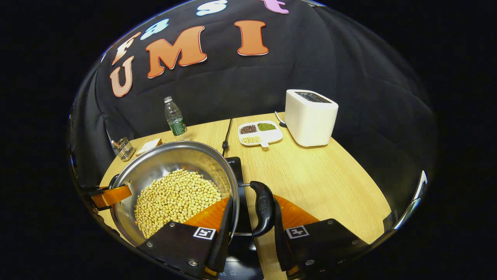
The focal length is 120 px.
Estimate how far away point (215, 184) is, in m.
0.224
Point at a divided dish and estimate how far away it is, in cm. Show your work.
Pixel: (260, 133)
Edges: (238, 137), (282, 132)
Size in pixels = √((282 − 238)² + (137 − 132)²) = 44 px
True size ≈ 16.8 cm
Distance = focal length × true size / size in pixels = 120 × 16.8 / 44 = 45.8 cm
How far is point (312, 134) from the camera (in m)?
0.348
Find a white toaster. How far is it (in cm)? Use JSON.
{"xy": [309, 116], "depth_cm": 31.0}
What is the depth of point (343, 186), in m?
0.240
